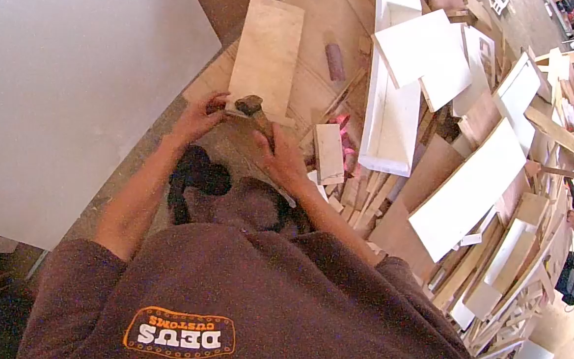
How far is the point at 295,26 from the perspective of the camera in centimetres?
71.1

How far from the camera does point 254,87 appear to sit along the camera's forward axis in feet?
2.271

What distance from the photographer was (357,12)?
30.34 inches

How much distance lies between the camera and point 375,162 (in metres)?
0.673

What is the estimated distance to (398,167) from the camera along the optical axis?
2.161 ft

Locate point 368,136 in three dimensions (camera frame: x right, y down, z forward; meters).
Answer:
(0.193, -0.096, 0.687)

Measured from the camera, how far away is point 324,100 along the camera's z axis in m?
0.766

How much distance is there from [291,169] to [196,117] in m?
0.213

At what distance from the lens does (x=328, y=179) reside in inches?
29.52

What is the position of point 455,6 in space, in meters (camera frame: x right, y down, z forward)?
(0.695, -0.617, 0.886)

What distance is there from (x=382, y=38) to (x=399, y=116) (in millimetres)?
196

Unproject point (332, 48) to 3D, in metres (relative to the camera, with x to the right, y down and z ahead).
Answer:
(0.136, -0.348, 0.762)

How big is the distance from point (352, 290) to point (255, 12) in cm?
66.2

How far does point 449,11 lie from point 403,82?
517 mm

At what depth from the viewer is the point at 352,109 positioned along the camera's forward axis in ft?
2.606

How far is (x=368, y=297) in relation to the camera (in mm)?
375
